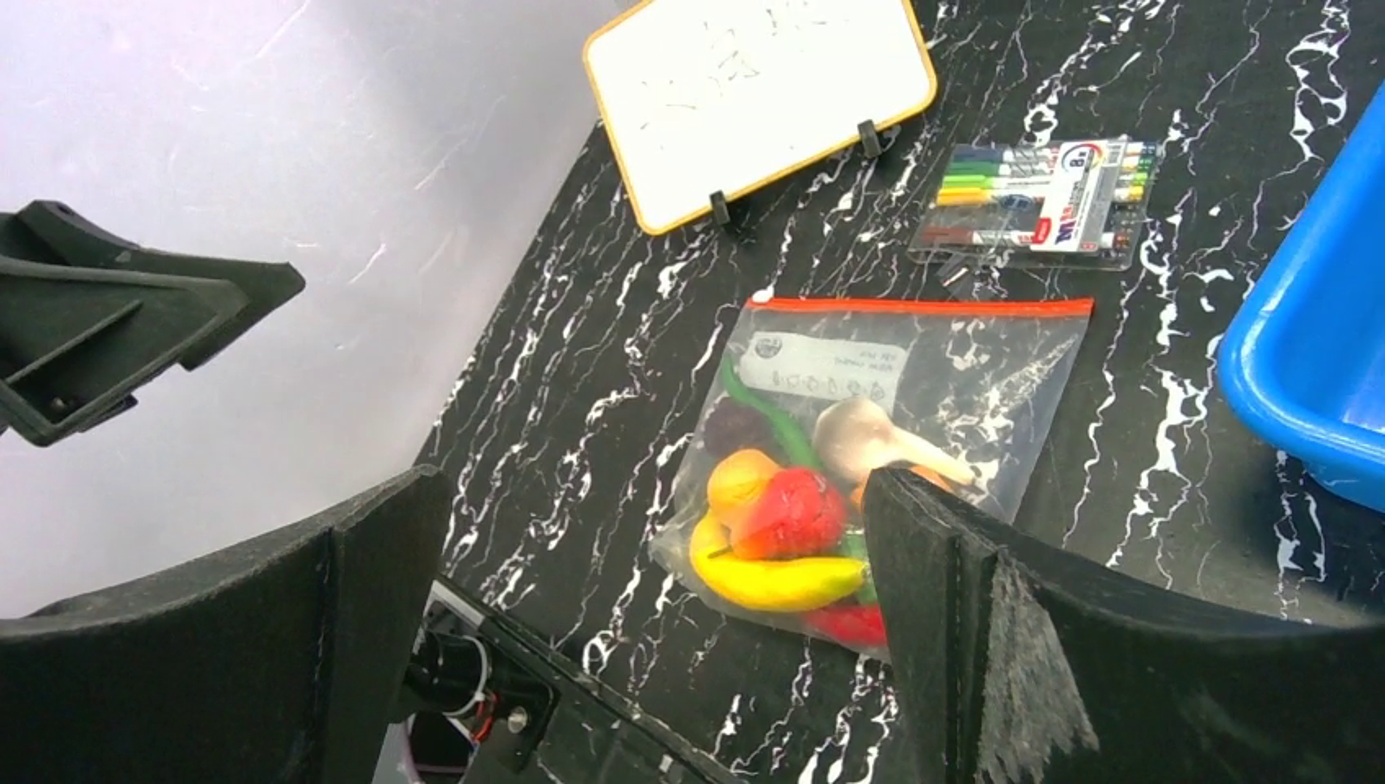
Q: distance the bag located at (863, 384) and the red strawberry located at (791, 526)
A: That's roughly 14 cm.
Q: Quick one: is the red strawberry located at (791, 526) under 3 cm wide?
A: No.
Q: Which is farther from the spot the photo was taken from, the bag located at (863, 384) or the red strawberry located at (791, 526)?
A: I think the bag.
